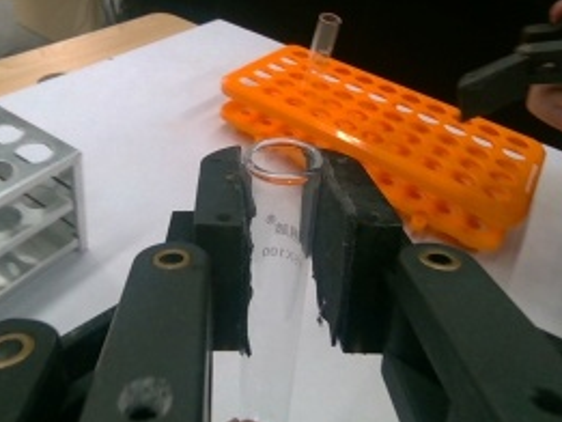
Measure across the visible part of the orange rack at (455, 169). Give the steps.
Real span ~ 23.9 cm
Edges: (222, 83), (527, 207)
Span in the image = sqrt((527 - 222)**2 + (207 - 83)**2) = 329 px
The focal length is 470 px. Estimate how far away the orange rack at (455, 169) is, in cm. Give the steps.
Depth = focal length * real span / span in the image = 470 * 23.9 / 329 = 34.1 cm
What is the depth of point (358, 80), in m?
0.427
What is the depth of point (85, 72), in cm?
47.0
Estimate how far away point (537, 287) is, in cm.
31.5
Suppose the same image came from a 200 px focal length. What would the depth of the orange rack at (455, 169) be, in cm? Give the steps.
Depth = focal length * real span / span in the image = 200 * 23.9 / 329 = 14.5 cm
